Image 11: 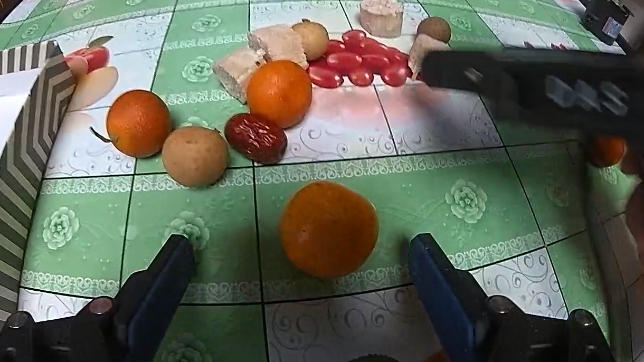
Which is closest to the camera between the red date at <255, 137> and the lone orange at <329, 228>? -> The lone orange
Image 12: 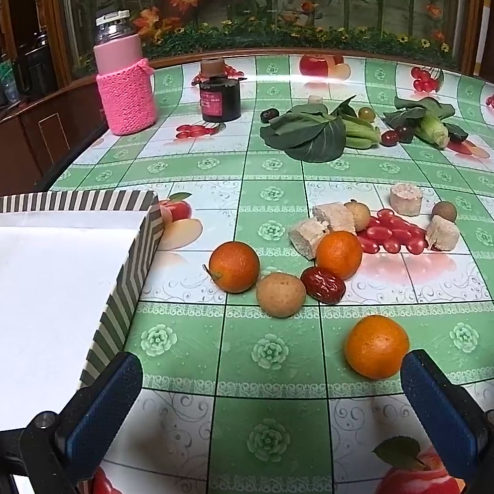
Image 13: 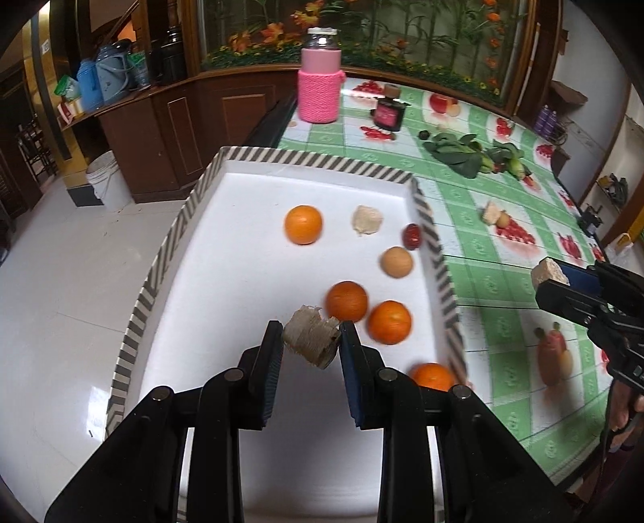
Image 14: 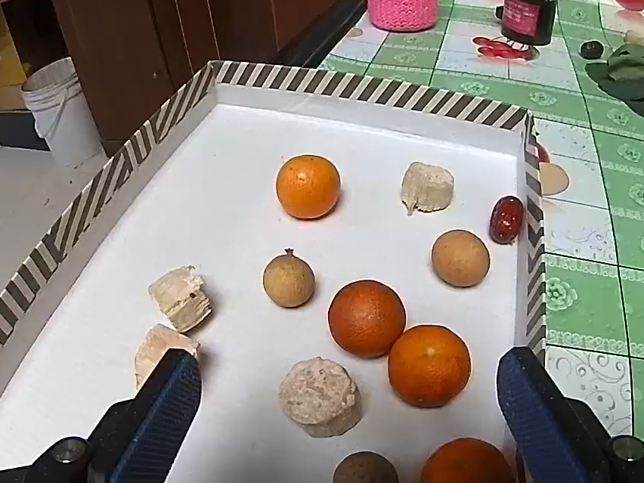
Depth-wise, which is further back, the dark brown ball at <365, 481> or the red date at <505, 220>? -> The red date
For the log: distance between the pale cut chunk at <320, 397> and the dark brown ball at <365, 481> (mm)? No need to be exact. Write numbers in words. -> Thirty-five millimetres
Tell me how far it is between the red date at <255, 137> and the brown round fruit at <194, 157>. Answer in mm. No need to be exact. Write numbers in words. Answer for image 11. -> Twenty-seven millimetres
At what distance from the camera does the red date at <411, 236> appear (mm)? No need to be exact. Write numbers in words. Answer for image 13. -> Two hundred twenty-three millimetres
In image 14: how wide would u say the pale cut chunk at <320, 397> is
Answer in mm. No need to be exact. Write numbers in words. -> Thirty-two millimetres
